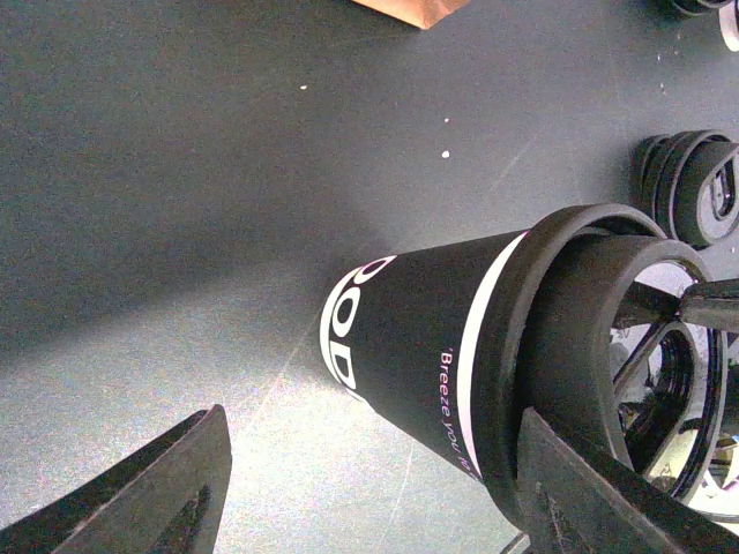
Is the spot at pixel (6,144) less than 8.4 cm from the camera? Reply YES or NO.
NO
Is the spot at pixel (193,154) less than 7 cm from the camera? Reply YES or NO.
NO
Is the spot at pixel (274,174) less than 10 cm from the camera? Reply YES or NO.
NO
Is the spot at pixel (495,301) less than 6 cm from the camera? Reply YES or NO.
NO
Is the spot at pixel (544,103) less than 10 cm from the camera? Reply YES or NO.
NO
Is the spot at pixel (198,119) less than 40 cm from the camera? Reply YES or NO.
YES
